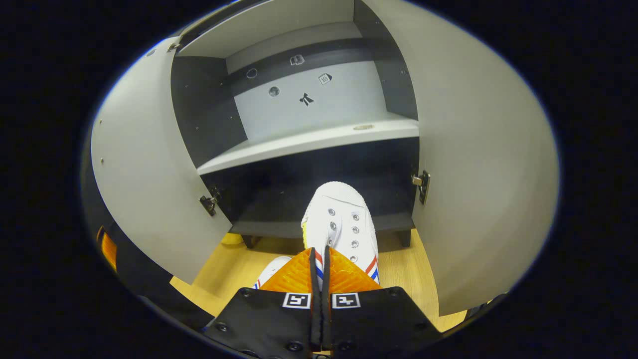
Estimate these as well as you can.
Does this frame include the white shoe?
yes
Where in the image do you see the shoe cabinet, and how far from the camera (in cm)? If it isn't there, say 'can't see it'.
(309, 139), 23.7 cm
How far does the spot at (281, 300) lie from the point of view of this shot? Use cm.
5.7 cm
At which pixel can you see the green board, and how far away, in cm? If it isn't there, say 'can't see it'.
can't see it
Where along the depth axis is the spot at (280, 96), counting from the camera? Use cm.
42.4 cm
